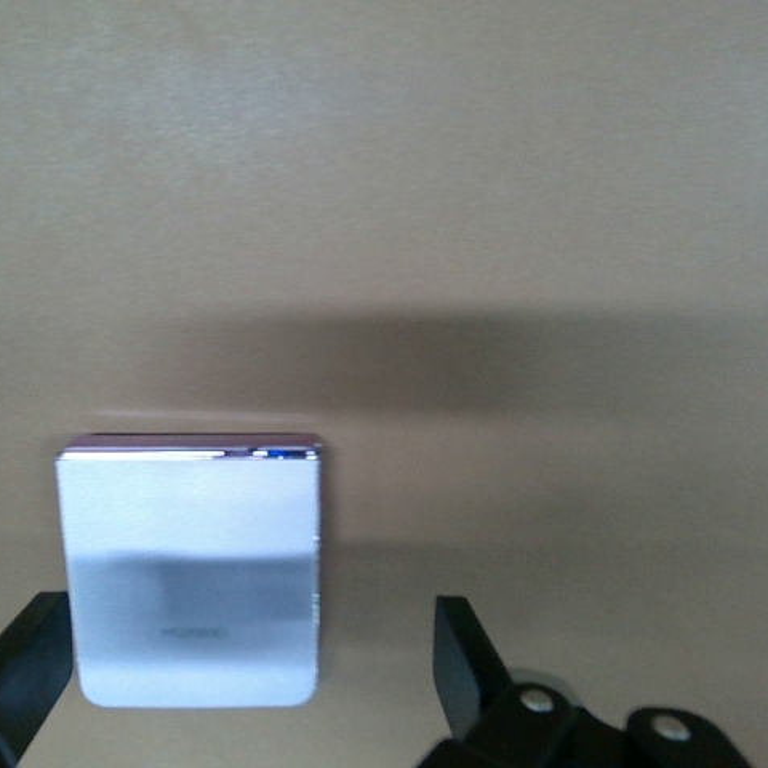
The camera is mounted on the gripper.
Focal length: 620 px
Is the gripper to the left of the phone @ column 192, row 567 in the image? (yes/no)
No
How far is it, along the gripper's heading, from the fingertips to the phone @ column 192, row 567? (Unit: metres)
0.014 m
